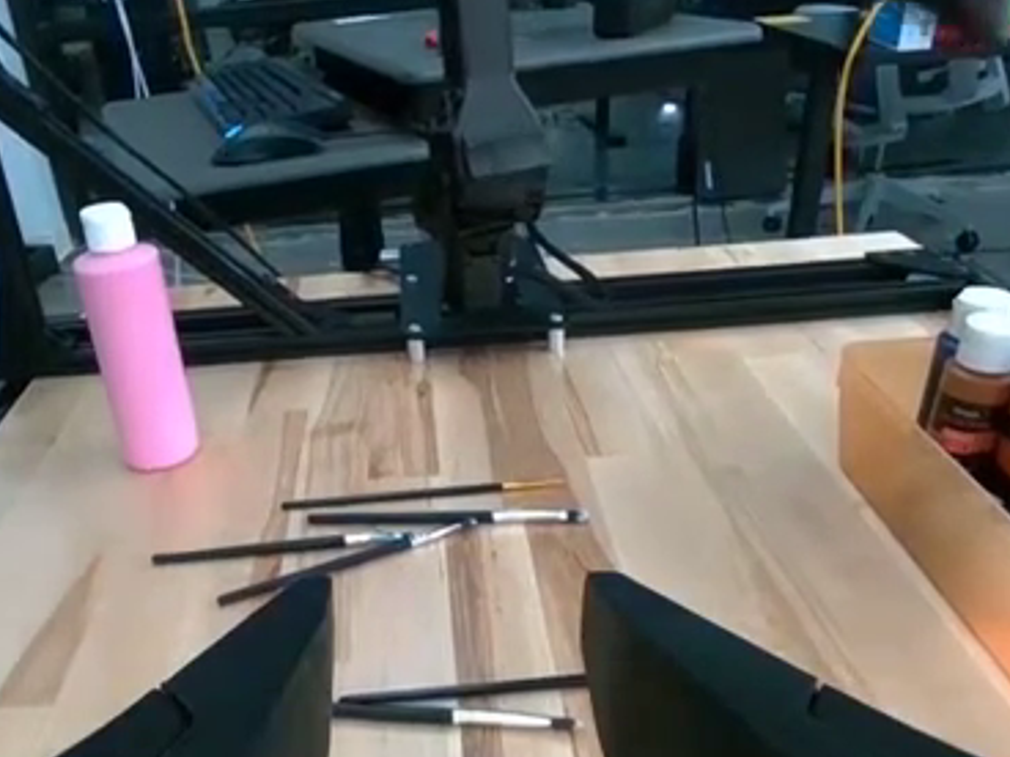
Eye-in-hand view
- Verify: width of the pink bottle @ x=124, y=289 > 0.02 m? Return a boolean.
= true
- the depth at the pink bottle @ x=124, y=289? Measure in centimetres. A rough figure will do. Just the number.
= 51
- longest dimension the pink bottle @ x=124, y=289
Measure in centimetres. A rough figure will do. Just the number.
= 16
